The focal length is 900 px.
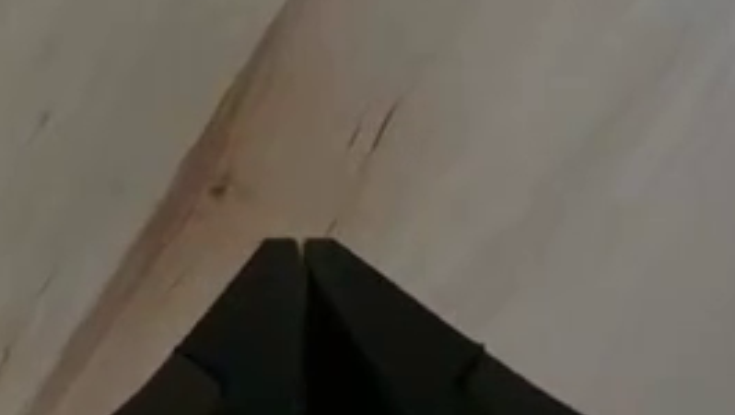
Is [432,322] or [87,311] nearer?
[432,322]

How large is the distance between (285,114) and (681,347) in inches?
3.81

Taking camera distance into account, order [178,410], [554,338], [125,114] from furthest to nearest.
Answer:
[554,338]
[125,114]
[178,410]

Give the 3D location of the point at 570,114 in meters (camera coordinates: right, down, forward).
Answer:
(0.041, -0.019, 0.192)

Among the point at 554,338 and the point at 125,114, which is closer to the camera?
the point at 125,114

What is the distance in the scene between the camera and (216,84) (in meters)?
0.180

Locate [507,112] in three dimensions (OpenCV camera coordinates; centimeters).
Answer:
(2.8, -2.0, 19.0)

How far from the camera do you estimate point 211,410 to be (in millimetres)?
65

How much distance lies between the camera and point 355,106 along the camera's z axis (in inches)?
7.28

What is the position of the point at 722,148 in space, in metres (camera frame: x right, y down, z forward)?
(0.072, -0.013, 0.198)

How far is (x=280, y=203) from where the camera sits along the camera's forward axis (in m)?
0.185

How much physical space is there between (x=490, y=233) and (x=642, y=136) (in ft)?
0.122

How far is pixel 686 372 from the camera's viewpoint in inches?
8.04

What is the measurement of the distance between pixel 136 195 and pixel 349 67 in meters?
0.051

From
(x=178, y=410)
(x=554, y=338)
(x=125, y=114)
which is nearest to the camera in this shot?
(x=178, y=410)

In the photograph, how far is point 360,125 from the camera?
0.186 metres

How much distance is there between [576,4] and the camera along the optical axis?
18.9 cm

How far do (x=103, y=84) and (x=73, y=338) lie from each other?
0.054 m

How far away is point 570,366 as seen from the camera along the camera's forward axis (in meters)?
0.200

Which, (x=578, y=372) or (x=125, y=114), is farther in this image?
(x=578, y=372)

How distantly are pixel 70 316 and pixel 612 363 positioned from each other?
0.374ft

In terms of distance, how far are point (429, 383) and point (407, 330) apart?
0.034ft

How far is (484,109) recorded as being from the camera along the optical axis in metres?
0.189
